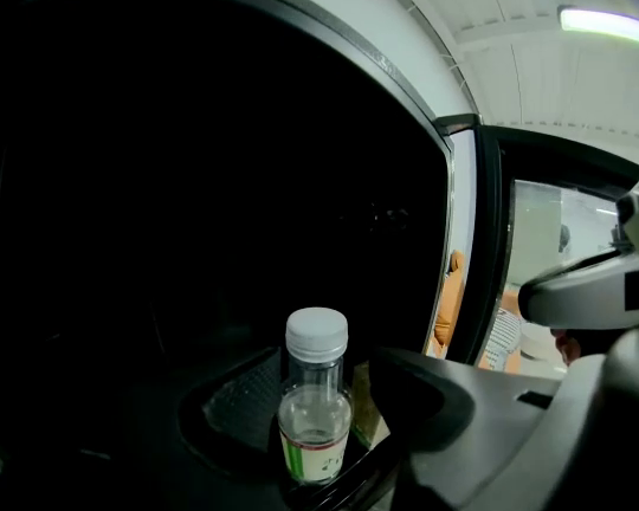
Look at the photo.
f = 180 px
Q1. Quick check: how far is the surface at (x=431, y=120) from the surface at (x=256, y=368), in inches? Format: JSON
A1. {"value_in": 8.6}

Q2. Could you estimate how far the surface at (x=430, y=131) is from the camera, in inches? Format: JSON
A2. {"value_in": 4.9}

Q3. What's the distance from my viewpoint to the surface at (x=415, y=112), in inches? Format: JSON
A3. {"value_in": 4.2}

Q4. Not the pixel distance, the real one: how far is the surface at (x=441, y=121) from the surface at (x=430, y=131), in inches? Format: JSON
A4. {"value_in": 1.8}

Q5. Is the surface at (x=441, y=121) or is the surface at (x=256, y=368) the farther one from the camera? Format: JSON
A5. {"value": "surface at (x=441, y=121)"}

